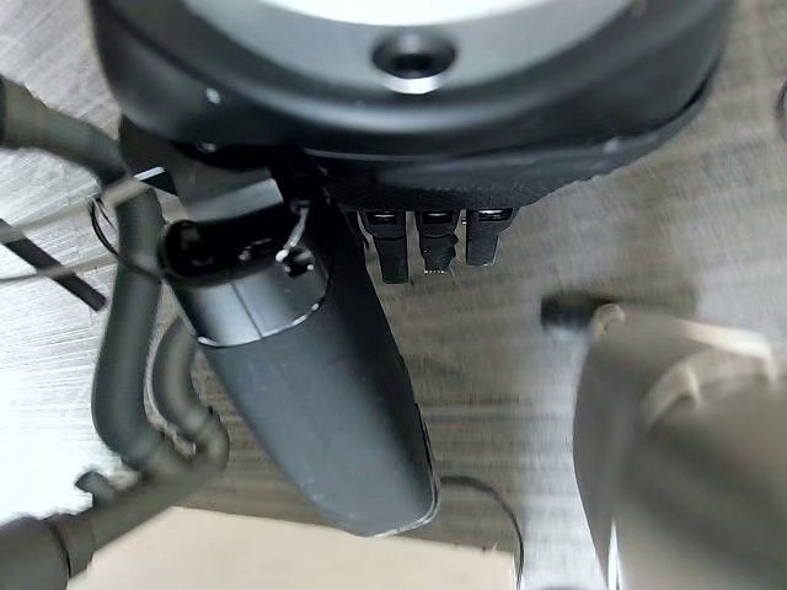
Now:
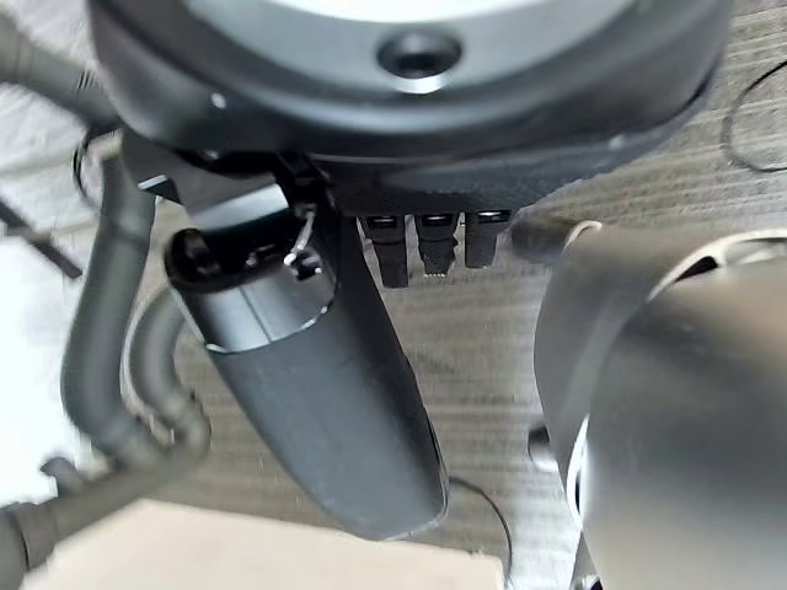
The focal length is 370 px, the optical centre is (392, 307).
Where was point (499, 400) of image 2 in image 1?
[504, 400]
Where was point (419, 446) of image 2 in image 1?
on the gripper
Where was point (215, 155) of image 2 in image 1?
on the gripper
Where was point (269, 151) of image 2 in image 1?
on the gripper
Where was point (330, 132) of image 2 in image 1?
on the gripper
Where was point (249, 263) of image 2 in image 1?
on the gripper
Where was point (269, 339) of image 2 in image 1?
moved
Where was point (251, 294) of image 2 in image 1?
moved
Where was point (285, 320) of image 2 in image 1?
moved
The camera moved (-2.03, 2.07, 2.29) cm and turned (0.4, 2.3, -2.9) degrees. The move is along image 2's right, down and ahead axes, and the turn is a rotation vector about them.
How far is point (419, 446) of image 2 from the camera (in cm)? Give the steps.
In image 1: it moves with the camera, so can't triangulate
Depth by eye ≈ 10.4 cm
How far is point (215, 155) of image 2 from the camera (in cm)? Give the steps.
In image 1: it moves with the camera, so can't triangulate
Depth by eye ≈ 6.3 cm
